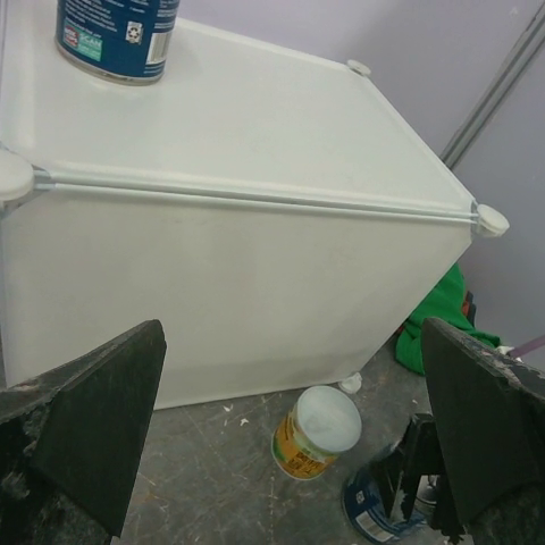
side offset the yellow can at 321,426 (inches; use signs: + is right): +1.1
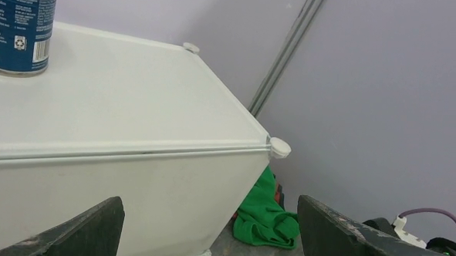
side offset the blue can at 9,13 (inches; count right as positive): -7.6
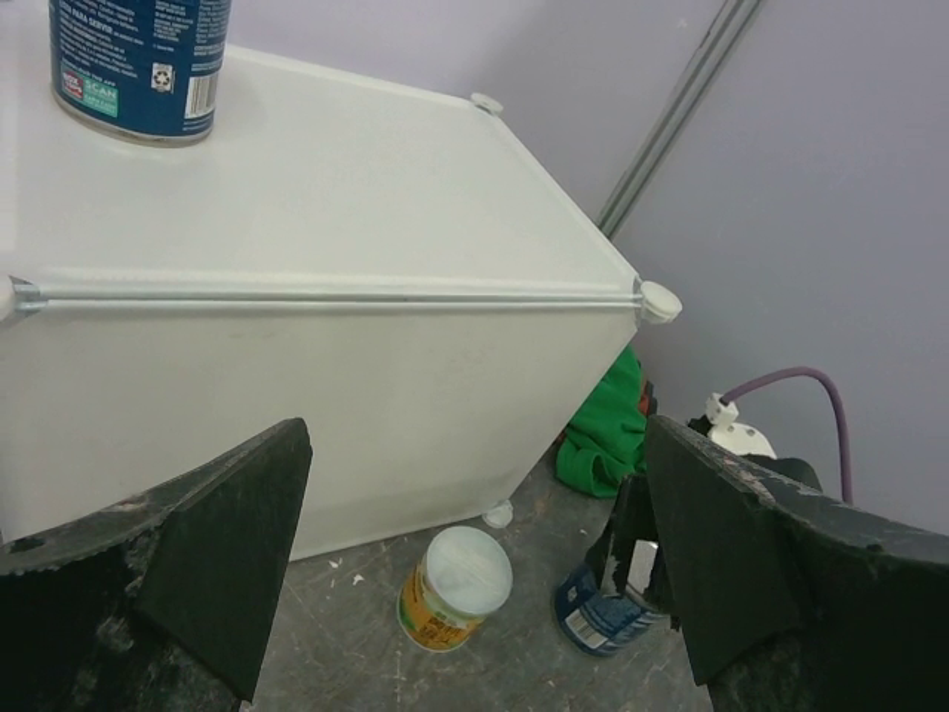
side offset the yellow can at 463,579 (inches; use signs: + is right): -0.5
